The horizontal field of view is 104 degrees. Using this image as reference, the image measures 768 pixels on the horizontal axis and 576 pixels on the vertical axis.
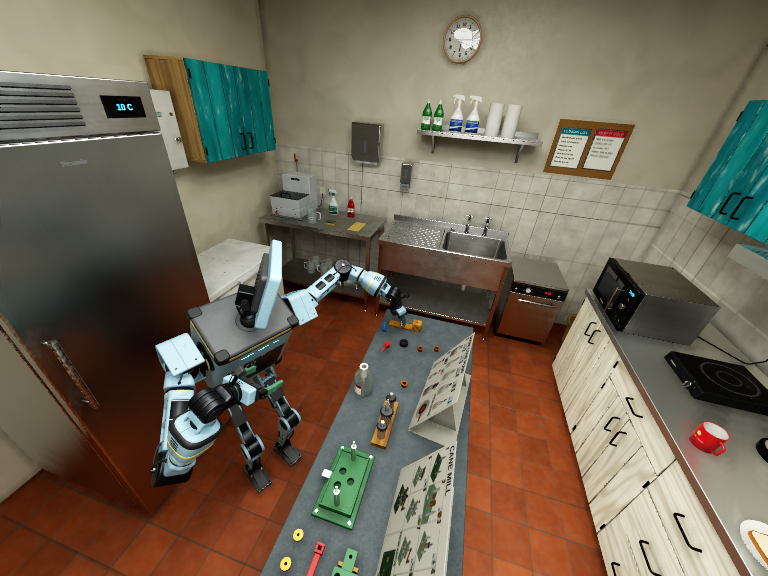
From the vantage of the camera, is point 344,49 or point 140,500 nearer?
point 140,500

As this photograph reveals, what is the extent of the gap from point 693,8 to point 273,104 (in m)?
3.366

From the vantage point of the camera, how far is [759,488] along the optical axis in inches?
43.07

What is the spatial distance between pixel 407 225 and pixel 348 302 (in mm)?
1095

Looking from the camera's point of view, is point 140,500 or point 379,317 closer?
point 140,500

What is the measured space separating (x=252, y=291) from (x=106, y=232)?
599 millimetres

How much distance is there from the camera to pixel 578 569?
5.153 feet

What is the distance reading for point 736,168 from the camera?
166.9 centimetres

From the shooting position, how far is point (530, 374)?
106.88 inches

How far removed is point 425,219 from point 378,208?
53.3cm

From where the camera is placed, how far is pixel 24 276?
941 mm

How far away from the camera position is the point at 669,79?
221.6 cm

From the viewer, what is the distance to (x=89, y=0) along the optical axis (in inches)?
62.45

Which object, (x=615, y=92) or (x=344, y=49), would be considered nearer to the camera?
(x=615, y=92)

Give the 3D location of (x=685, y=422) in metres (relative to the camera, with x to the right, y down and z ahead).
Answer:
(1.313, 0.586, 1.315)

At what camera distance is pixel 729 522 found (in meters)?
0.993

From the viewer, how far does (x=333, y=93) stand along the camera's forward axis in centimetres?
287.2

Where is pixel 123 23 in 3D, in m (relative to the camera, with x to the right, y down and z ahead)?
(-1.510, -1.533, 1.749)

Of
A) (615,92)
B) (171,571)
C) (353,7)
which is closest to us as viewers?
(171,571)

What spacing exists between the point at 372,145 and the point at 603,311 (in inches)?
92.76

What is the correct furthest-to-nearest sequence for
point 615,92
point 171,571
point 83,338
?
point 615,92 > point 171,571 > point 83,338

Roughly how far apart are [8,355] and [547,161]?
345.9cm

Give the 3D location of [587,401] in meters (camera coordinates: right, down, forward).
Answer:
(1.343, 0.749, 1.993)
